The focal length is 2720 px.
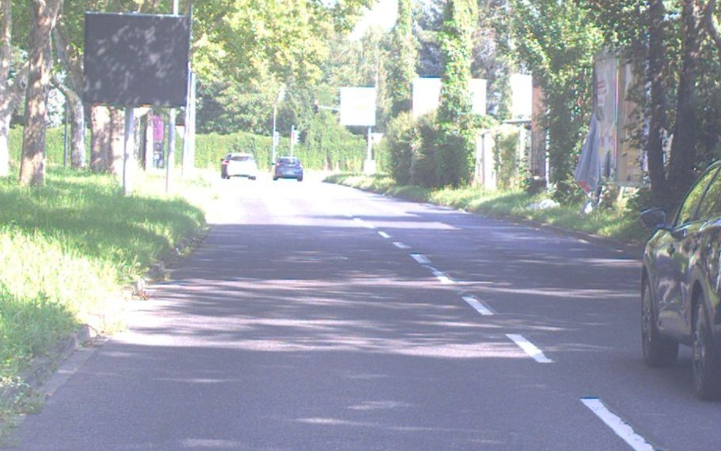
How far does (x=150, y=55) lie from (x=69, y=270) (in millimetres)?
40557

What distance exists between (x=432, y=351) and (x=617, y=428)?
5.44 metres

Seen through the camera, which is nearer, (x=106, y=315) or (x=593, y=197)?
(x=106, y=315)

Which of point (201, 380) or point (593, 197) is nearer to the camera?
point (201, 380)

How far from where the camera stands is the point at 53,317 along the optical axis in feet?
63.6

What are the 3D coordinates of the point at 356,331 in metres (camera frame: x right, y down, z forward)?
(-0.03, 0.89, 22.87)

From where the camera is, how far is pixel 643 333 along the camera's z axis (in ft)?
76.2

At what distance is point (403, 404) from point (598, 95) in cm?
4309

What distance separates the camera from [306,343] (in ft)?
71.4

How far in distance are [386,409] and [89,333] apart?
14.2 feet

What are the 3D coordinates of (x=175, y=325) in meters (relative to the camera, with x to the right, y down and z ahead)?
(-1.59, 0.85, 23.29)

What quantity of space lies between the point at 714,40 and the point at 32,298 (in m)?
24.6

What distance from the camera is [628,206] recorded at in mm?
52090

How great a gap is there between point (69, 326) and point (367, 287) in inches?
419

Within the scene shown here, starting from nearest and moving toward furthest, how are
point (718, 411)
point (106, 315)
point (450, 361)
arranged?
point (718, 411), point (450, 361), point (106, 315)

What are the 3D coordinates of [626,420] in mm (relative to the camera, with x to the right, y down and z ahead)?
(1568, 1140, 16046)

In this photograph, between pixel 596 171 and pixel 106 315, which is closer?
pixel 106 315

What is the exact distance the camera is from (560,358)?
801 inches

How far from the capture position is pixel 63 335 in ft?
61.6

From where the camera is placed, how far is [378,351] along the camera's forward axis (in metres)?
20.9

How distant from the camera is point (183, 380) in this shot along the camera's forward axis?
60.1 ft

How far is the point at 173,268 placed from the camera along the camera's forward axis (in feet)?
103

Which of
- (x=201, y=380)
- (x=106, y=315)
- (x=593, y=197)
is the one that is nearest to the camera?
(x=201, y=380)
